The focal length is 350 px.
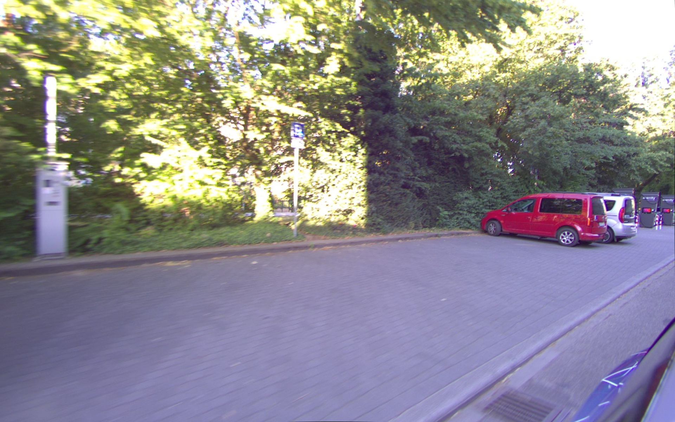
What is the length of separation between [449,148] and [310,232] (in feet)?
24.1

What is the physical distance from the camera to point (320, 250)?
874 centimetres

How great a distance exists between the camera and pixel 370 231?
11.8 meters

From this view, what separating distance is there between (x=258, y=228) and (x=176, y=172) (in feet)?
8.15

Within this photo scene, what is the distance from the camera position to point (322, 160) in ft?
35.6

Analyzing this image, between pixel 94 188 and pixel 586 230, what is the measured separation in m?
14.4

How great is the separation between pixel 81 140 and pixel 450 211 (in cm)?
1383

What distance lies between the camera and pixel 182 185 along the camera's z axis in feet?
28.0

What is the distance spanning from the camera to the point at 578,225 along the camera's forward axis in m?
11.8

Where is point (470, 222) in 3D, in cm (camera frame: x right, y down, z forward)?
(606, 66, 1535)

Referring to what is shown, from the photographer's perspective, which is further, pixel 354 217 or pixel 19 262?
pixel 354 217

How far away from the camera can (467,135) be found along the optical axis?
588 inches

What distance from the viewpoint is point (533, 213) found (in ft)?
42.6

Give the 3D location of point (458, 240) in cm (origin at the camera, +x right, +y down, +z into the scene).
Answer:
(432, 110, 1196)

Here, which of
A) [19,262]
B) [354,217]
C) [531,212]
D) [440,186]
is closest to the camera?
[19,262]

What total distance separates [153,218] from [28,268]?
2.88 meters

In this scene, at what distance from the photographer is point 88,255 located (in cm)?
660

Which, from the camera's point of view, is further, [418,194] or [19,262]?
[418,194]

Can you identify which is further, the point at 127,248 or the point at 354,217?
the point at 354,217

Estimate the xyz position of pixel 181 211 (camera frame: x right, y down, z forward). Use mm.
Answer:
(-3775, 104, 8693)

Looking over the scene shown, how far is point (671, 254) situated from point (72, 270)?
1551 centimetres

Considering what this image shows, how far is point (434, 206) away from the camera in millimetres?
14427

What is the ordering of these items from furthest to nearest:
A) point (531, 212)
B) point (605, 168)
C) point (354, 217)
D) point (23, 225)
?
point (605, 168) > point (531, 212) > point (354, 217) > point (23, 225)
